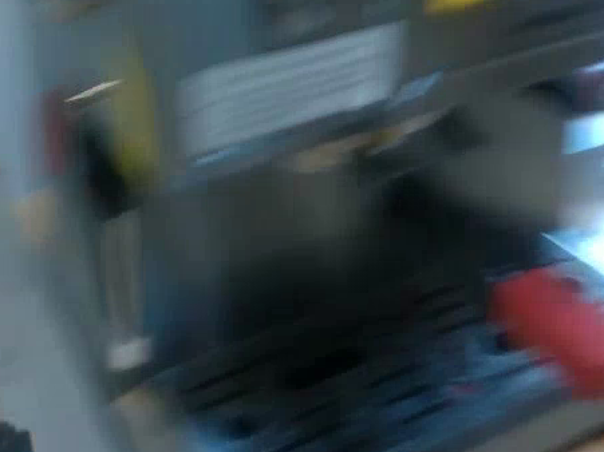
> What's the straight distance from the point at (565, 8) over to the espresso machine at (307, 207)?
The point at (565, 8) and the espresso machine at (307, 207) are 16.4 centimeters apart.
> is the espresso machine at (307, 207) more distant from the lens than the point at (548, 207)
Return a boolean.
False
> Please determine how far apart the point at (247, 304) and the point at (255, 198) are.
A string stretched from the point at (247, 304) to the point at (255, 198) would measure 6.6 centimeters.
